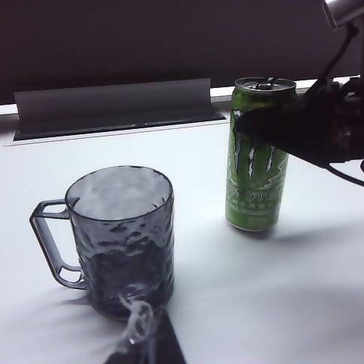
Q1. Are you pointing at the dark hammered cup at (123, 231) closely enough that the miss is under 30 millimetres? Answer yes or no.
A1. no

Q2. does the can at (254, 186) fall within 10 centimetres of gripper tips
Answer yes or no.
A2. no

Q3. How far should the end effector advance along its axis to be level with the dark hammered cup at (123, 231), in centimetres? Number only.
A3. 11.5

